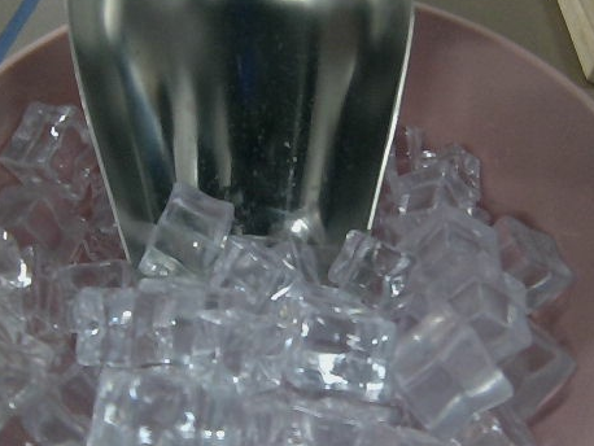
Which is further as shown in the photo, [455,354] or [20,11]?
[20,11]

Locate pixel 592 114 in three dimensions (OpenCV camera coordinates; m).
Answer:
(0.092, -0.034, 0.195)

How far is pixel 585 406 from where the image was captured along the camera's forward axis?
0.527 ft

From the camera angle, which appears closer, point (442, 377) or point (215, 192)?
point (442, 377)

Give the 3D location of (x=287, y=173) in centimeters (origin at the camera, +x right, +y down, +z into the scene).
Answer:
(-0.3, -1.5, 17.9)

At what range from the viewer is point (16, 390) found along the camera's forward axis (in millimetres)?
139

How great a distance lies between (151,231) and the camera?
0.597 ft

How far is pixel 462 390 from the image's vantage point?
125 mm

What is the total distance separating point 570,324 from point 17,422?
15.8cm

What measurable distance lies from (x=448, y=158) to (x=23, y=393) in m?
0.163

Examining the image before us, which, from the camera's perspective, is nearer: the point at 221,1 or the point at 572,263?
the point at 221,1

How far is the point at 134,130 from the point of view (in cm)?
16.9

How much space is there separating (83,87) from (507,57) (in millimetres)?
139

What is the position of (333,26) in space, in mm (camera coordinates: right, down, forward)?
(10, -51, 159)

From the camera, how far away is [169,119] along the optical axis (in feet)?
0.547

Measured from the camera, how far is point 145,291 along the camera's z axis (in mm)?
132

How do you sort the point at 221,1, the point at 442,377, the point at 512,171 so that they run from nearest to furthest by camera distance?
1. the point at 442,377
2. the point at 221,1
3. the point at 512,171

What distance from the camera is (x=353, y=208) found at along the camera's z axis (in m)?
0.191

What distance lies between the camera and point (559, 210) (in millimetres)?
206

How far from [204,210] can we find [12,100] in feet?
0.235

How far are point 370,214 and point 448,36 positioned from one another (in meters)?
0.075

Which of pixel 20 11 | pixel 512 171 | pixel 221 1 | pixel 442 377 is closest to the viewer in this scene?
pixel 442 377

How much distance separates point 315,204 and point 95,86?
72mm
